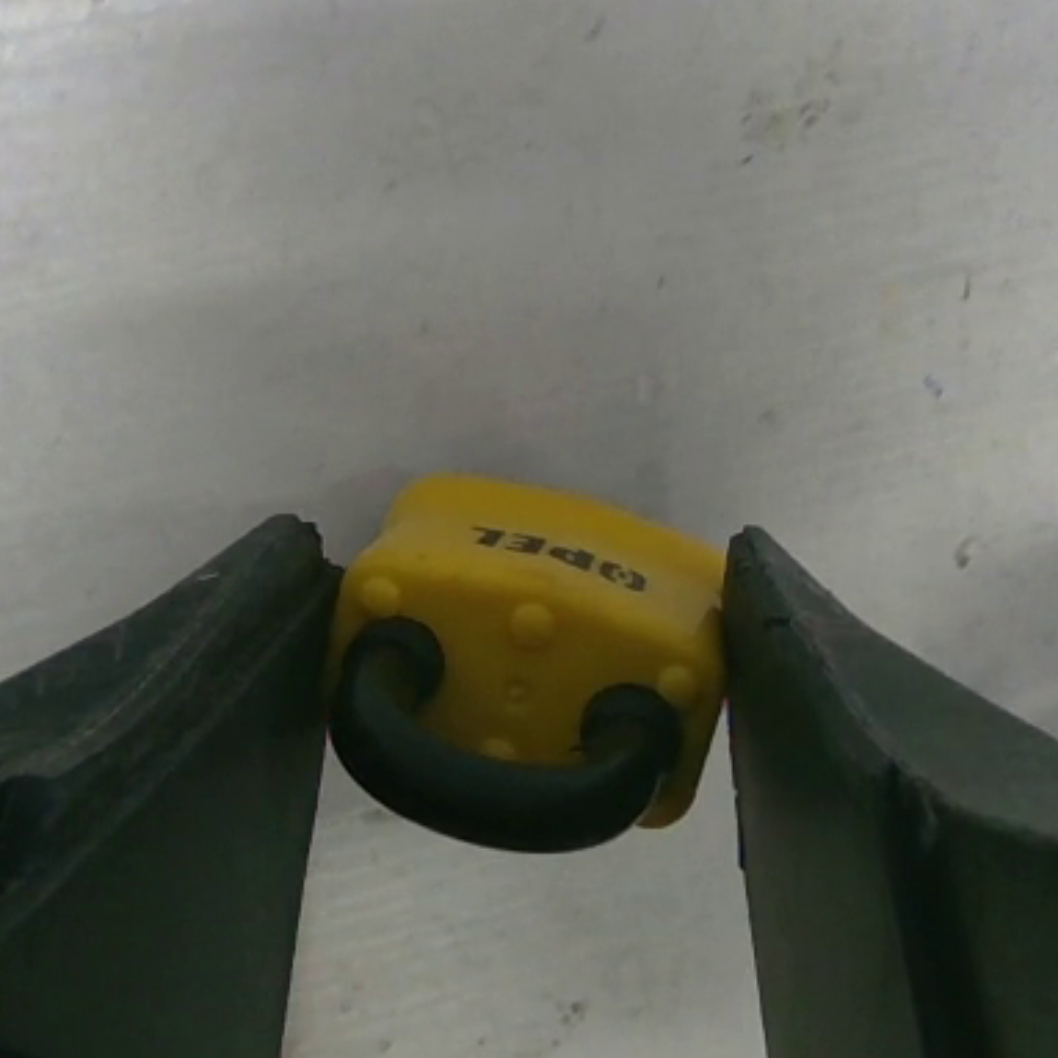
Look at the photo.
Teleop here, how wide is the yellow padlock near (564, 595) so I can set the jaws?

Around 4.3 cm.

Can you tell how far the yellow padlock near (564, 595) is from the camera?

Around 13.0 cm.

